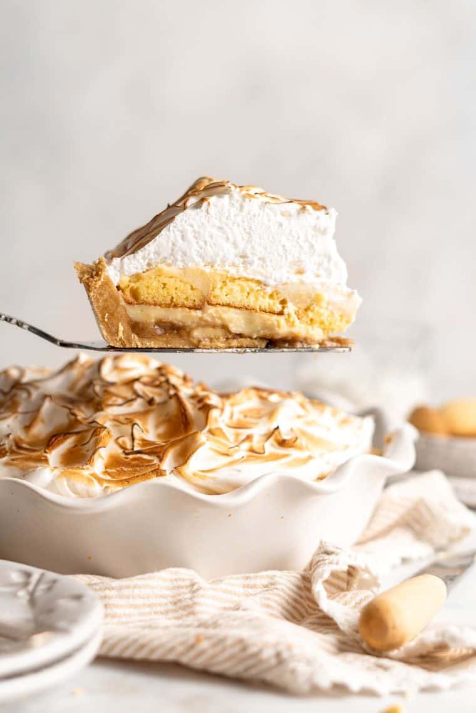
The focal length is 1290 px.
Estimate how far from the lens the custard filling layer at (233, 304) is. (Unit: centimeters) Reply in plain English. Looking through the camera, the custard filling layer at (233, 304) is about 57.2 cm away.
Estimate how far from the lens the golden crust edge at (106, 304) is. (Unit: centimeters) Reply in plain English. Looking through the camera, the golden crust edge at (106, 304) is about 57.3 cm away.
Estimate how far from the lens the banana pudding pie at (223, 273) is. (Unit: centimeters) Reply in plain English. Looking through the camera, the banana pudding pie at (223, 273) is about 56.9 cm away.
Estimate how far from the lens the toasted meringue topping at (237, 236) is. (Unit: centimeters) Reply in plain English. Looking through the camera, the toasted meringue topping at (237, 236) is about 56.8 cm away.
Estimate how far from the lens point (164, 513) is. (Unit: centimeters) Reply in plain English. Looking through the camera, point (164, 513) is about 51.4 cm away.
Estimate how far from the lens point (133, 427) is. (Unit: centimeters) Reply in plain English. Looking through the camera, point (133, 427) is about 56.0 cm away.
